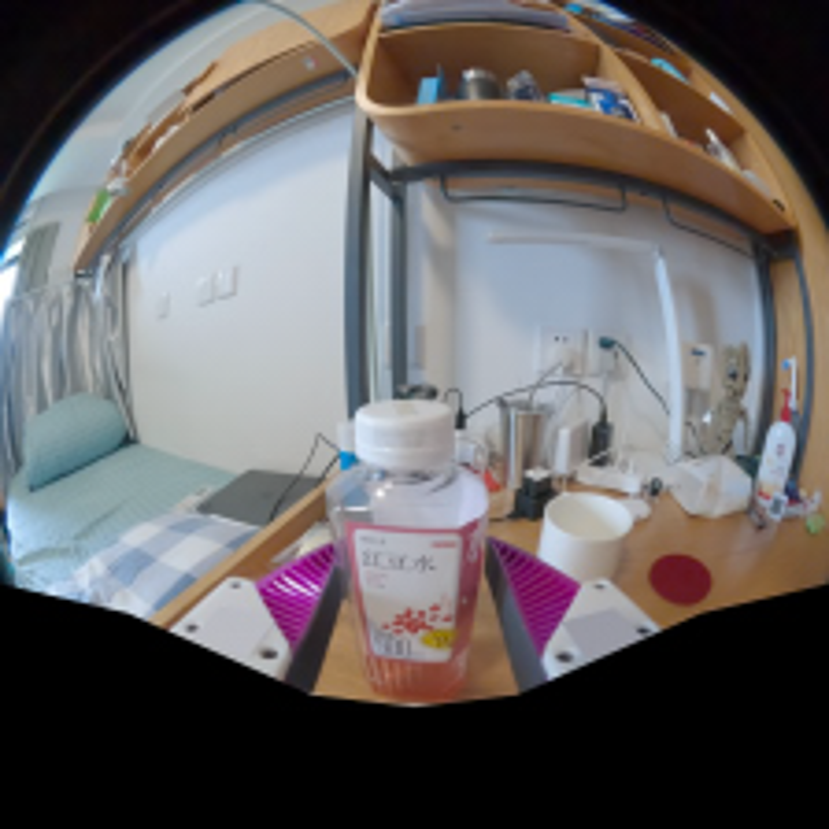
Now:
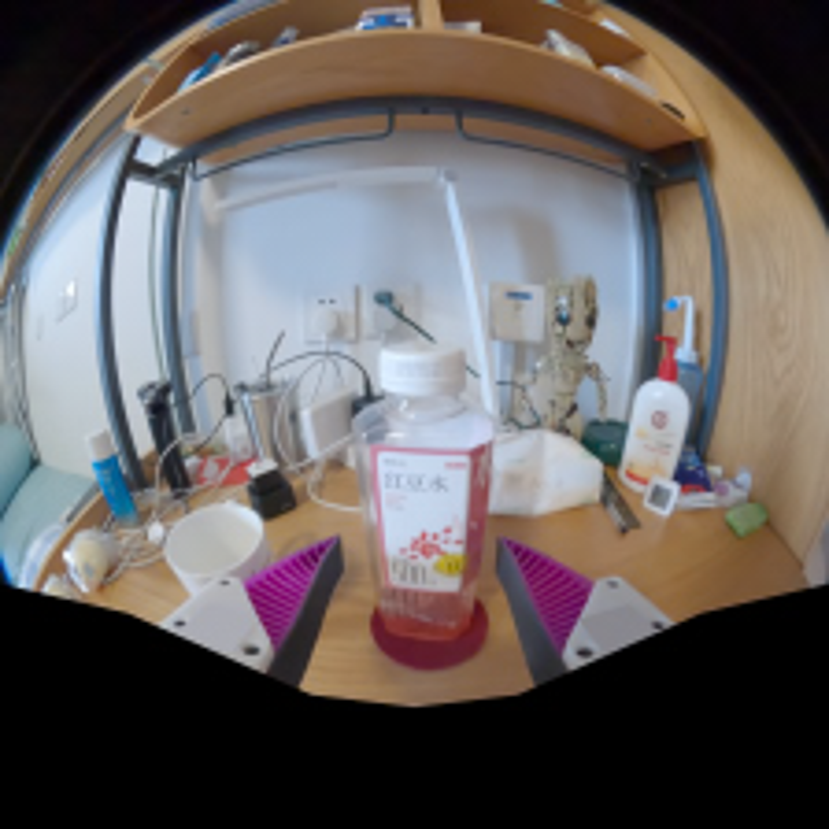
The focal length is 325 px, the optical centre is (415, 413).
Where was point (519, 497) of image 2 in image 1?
[708, 503]
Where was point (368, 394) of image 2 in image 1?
[603, 421]
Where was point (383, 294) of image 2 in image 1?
[606, 340]
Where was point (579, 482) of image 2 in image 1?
[738, 494]
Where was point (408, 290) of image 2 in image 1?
[623, 339]
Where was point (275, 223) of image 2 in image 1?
[512, 261]
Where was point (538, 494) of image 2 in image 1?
[717, 501]
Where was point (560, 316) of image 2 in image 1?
[731, 372]
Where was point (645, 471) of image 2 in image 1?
[769, 489]
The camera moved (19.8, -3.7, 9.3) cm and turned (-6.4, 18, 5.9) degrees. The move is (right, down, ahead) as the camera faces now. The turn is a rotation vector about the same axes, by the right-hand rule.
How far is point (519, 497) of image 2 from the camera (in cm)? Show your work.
Match in image 1: (708, 503)
Lens distortion: too large to triangulate
Estimated depth ≈ 31.1 cm
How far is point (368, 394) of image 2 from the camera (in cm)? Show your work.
Match in image 1: (603, 421)
Lens distortion: too large to triangulate
Estimated depth ≈ 40.9 cm
